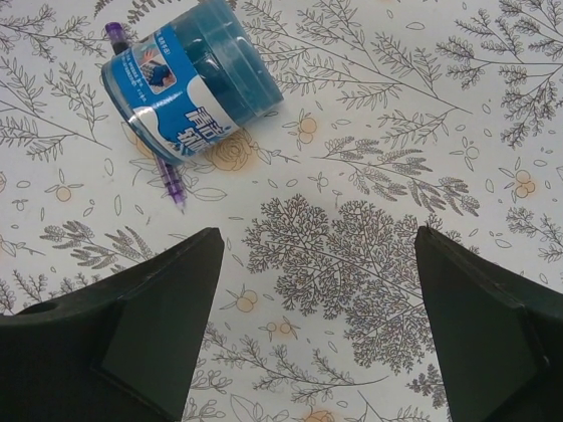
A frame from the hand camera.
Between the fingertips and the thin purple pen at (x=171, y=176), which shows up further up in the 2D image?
the thin purple pen at (x=171, y=176)
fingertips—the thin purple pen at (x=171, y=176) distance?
~13.2 cm
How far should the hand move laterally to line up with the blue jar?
5.9 cm to the left
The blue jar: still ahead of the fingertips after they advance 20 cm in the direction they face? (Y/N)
N
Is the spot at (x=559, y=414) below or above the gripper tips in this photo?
below
